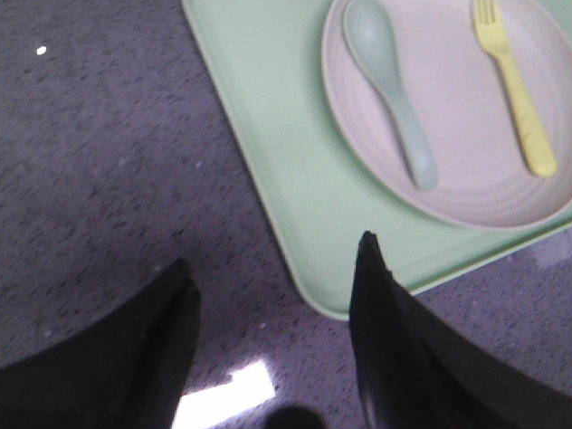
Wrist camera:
farther-by the spot at pixel [5, 91] vs the spot at pixel [412, 405] (metres): 0.184
range the spot at pixel [321, 281] to the spot at pixel [302, 315] (metres): 0.024
how much farther the spot at pixel [315, 52] is than the spot at pixel [181, 250] (metres): 0.051
the spot at pixel [321, 281] z distance from camera (metres): 0.286
d(the spot at pixel [412, 405], the spot at pixel [315, 52]) (metres): 0.286
the spot at pixel [465, 286] depth from viewpoint (metres): 0.317
